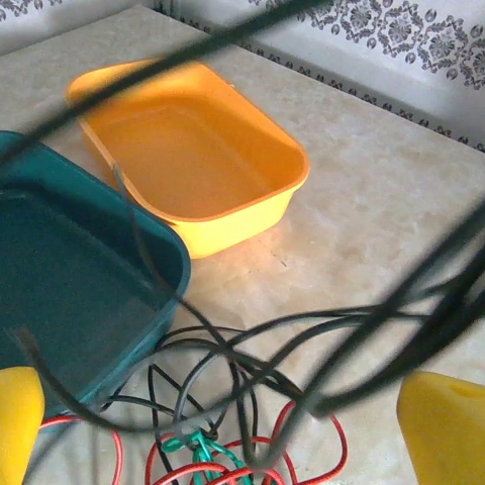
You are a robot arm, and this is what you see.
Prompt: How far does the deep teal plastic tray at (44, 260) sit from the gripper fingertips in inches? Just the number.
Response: 11.1

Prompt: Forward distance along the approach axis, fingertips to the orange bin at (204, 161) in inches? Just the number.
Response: 14.2

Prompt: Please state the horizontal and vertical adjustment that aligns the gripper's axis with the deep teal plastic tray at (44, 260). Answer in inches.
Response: left 5.8 and down 3.4

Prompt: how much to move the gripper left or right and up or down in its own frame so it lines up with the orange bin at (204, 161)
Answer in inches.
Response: left 0.7 and down 1.4

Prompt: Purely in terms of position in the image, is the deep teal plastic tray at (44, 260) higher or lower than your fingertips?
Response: higher

